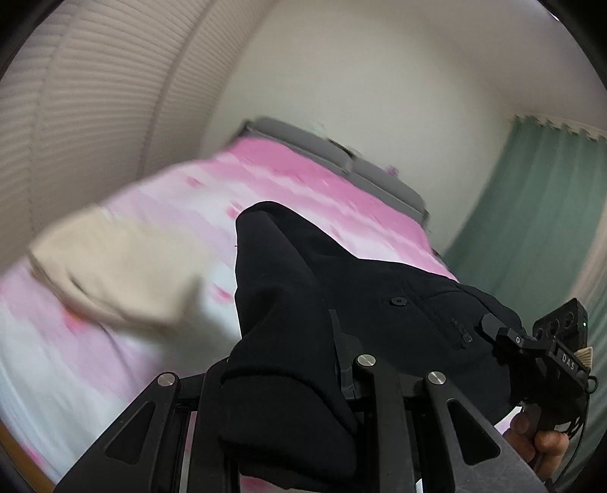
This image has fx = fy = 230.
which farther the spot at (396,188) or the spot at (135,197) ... spot at (396,188)
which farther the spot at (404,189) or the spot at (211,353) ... spot at (404,189)
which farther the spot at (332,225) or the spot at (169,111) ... spot at (169,111)
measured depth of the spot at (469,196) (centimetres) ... 212
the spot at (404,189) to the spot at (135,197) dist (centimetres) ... 217
